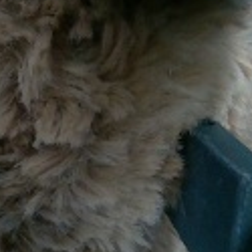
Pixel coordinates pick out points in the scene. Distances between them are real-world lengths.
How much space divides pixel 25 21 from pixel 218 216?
5.1cm

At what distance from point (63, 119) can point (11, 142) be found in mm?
12

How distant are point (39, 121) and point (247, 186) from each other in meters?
0.038

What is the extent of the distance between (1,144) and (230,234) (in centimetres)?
4.6

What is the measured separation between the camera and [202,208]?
0.090 m

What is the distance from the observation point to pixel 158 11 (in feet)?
0.289

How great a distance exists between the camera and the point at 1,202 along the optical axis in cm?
9.1

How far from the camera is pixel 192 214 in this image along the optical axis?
94 millimetres

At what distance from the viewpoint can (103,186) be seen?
0.092 meters

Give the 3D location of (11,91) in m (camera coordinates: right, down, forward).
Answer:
(-0.023, -0.007, 0.085)

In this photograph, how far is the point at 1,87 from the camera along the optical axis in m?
0.084

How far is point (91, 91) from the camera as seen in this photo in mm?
86

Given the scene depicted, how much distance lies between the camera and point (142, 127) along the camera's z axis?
9.1 cm

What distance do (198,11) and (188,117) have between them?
0.022 m

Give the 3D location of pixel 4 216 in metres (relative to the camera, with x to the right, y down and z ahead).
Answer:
(-0.026, 0.020, 0.092)

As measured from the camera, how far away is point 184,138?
97 millimetres

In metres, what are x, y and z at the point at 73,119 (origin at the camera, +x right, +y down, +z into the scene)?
(-0.010, -0.001, 0.085)
